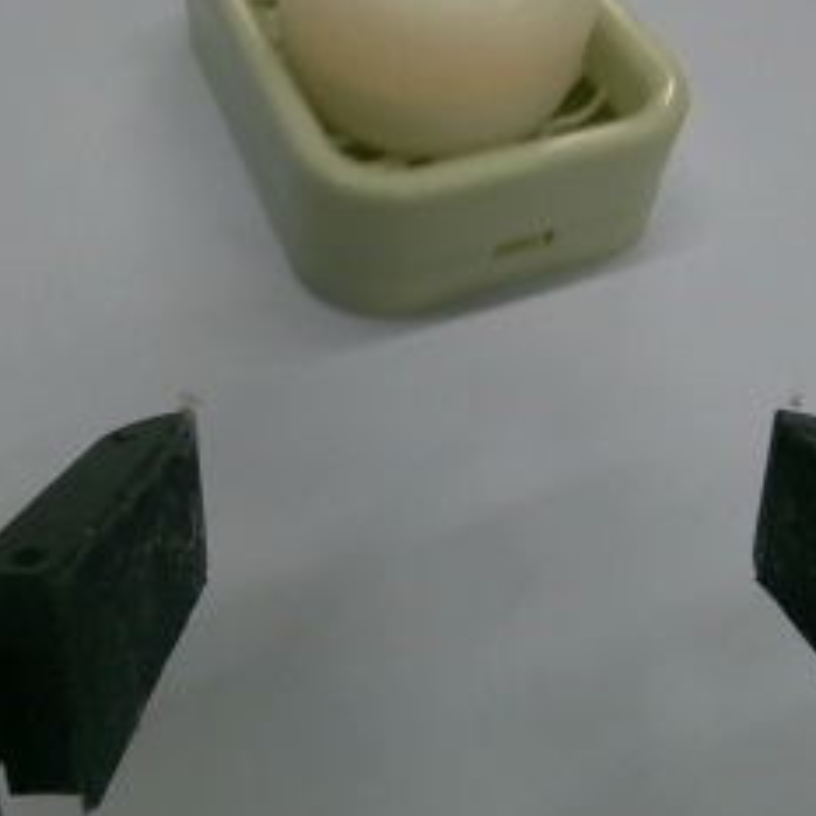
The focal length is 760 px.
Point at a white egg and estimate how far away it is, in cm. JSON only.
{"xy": [439, 71], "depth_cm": 14.0}
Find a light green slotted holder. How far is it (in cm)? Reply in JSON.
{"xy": [411, 236], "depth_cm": 14.2}
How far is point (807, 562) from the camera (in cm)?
8.7
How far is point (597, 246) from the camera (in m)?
0.166
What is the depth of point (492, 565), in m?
0.130
